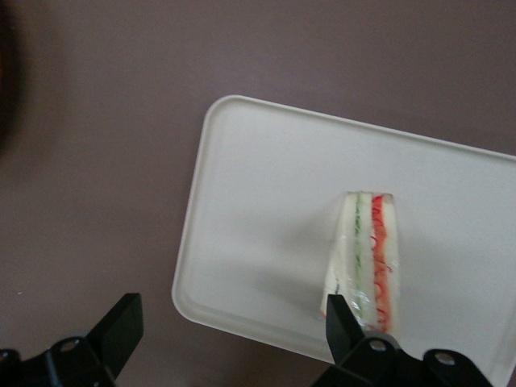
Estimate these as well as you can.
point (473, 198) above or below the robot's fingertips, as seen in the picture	above
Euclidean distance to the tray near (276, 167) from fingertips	0.198 m
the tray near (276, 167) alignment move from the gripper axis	right 0.031 m; up 0.055 m
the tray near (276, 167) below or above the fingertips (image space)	above
